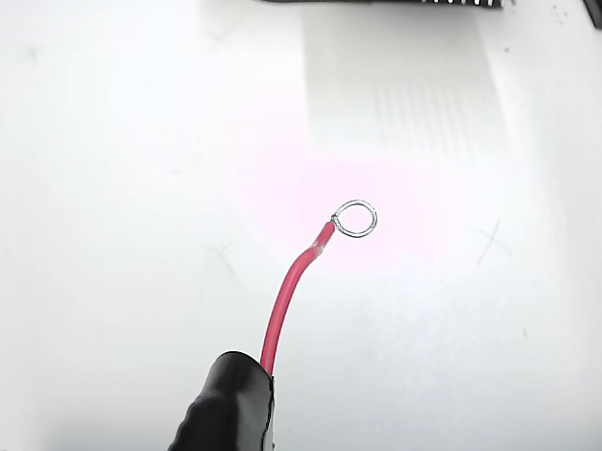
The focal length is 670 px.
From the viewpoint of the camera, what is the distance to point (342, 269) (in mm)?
254

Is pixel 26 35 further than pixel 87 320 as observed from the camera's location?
Yes

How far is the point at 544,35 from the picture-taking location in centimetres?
30.7

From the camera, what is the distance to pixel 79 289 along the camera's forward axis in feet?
0.82

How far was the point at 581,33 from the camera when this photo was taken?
0.31m

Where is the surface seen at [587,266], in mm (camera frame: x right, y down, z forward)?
(118, 17, 251)

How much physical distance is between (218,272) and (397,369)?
3.04 inches

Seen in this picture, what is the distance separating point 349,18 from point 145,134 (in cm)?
11.5

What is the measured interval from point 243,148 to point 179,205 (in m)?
0.04

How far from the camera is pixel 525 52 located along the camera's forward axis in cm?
30.2

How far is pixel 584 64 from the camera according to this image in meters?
0.30

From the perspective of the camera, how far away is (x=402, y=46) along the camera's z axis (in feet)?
0.99

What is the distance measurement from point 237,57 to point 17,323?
0.16 meters

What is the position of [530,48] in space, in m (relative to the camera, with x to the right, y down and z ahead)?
(0.114, -0.089, 0.303)

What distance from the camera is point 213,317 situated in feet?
0.81

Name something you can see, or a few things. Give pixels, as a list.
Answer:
- ring terminal [355, 219]
- black sleeve [228, 410]
- red wire [283, 305]

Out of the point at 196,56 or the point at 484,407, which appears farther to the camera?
the point at 196,56
